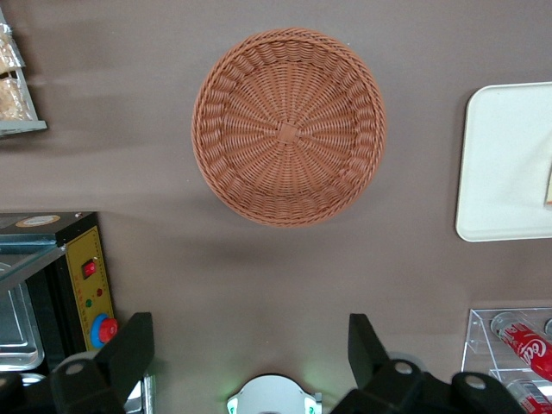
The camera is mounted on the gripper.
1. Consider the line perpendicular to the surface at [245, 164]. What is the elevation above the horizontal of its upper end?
88°
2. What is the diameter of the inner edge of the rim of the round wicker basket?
27.5 cm
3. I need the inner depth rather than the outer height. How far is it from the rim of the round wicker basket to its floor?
4.6 cm
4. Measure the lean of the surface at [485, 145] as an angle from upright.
89°
